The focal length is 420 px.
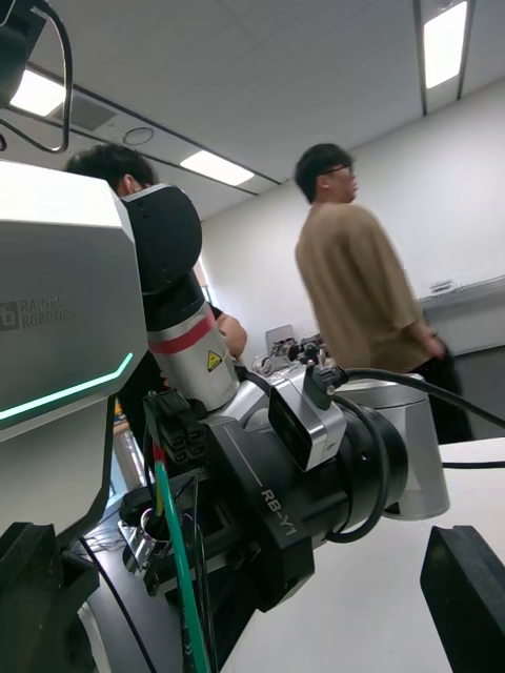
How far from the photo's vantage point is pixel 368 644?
52.6 cm

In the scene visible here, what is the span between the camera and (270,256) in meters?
5.33

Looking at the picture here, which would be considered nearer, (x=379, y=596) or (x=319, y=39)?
(x=379, y=596)

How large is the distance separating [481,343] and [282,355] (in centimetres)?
226.7

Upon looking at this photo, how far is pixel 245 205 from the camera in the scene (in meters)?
5.45

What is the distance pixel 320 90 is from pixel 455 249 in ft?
7.00

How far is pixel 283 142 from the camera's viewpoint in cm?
413.7

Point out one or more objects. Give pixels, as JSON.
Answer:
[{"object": "plug", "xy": [178, 433]}]

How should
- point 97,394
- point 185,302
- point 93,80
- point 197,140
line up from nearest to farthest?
1. point 97,394
2. point 185,302
3. point 93,80
4. point 197,140

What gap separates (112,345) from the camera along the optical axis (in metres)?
0.29

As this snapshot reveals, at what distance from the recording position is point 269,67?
288.5 cm

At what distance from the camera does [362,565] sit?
0.68 meters

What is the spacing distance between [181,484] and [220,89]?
3.33 m

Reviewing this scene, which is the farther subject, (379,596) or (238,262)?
(238,262)

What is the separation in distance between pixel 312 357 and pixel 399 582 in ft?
8.14

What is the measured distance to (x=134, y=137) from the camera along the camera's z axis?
325.6cm

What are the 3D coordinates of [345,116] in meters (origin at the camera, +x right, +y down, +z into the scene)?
(0.949, -2.129, 3.941)

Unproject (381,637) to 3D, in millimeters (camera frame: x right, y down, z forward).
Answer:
(174, 389, 529)
